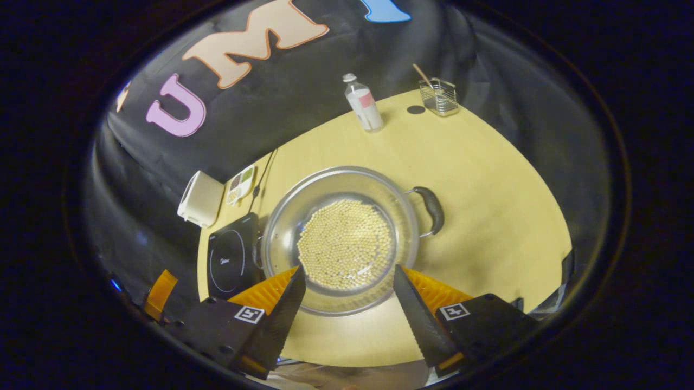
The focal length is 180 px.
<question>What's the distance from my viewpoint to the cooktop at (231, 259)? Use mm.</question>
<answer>348mm</answer>
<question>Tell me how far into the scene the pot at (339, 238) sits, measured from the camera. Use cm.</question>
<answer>32.2cm</answer>
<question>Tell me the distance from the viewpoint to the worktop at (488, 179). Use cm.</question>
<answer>25.3cm</answer>
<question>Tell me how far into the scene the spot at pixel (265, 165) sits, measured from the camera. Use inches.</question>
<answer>22.7in</answer>
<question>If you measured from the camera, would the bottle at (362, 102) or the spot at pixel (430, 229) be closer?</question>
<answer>the spot at pixel (430, 229)</answer>
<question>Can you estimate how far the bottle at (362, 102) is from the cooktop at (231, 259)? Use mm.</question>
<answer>548mm</answer>
